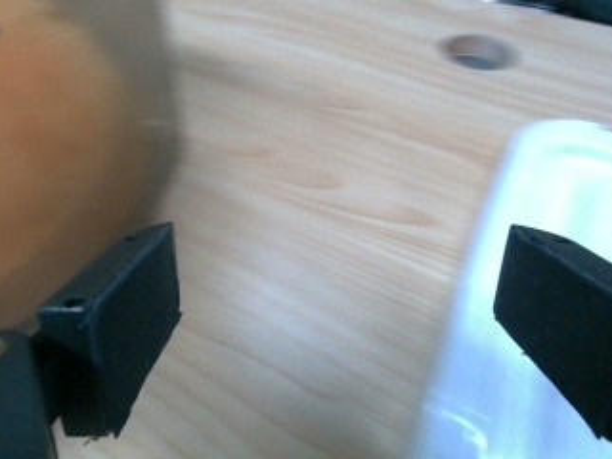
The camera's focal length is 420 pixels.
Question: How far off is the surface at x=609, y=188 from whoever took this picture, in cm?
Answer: 21.0

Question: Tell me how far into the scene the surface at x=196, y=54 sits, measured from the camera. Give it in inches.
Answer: 11.3

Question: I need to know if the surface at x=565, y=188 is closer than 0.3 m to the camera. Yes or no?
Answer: Yes.

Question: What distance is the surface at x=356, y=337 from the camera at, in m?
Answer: 0.159

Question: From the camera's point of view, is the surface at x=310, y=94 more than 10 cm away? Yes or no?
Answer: Yes.

